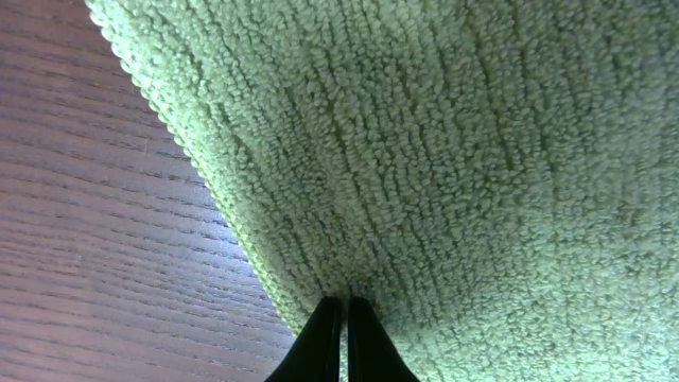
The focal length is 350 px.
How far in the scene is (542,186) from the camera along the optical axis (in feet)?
0.251

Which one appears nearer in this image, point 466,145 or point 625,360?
point 466,145

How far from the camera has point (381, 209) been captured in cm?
8.0

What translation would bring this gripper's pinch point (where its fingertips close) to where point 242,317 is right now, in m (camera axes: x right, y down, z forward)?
(-0.027, 0.002, 0.004)

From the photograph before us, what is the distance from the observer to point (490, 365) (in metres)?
0.101

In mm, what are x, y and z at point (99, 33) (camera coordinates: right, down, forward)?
(-50, -33, 71)

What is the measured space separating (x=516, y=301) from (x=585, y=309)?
1.8 cm

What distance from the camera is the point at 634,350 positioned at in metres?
0.096

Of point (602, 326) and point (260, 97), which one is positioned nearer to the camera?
point (260, 97)

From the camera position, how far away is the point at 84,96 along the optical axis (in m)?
0.077

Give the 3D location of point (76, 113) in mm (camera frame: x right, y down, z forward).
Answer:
(-60, -18, 78)

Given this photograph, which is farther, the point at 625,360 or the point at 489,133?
the point at 625,360

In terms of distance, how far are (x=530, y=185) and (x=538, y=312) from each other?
3.8 cm

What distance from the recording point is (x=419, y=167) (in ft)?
0.249

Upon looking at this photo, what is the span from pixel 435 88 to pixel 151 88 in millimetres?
59

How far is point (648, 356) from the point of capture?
0.095 m

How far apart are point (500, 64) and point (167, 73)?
0.217 feet

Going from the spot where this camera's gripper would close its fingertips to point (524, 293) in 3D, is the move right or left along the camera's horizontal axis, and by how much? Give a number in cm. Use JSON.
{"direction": "right", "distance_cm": 4.9}

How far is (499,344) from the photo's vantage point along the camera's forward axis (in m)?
0.097

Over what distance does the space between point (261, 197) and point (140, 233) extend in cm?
3.7

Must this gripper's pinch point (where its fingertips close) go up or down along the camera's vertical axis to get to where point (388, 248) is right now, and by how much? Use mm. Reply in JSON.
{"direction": "up", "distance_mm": 20}

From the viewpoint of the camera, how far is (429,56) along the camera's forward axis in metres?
0.066

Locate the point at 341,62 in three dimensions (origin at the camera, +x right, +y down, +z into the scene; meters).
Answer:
(0.000, -0.025, 0.067)

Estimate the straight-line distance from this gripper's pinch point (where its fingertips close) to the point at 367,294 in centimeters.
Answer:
1.1
